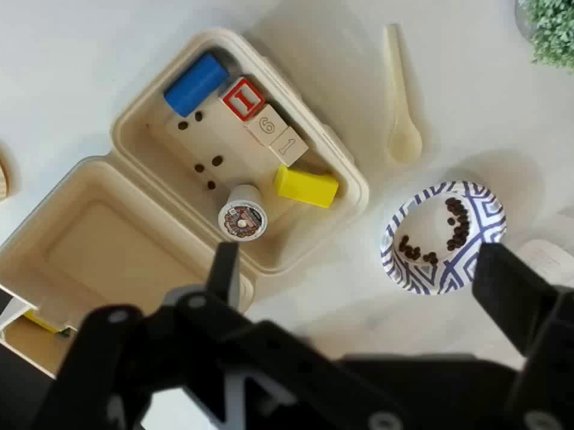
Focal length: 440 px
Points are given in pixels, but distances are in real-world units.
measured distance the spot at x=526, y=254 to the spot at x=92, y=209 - 21.0 in
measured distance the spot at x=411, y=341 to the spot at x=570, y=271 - 9.1 in
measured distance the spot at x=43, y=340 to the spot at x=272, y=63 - 15.3 in
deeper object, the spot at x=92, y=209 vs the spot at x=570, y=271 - The spot at x=570, y=271
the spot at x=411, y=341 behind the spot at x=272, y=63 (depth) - 7.4 in
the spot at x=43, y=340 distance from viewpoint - 18.8 in
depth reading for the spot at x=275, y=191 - 18.6 in
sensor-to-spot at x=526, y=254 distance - 23.0 in
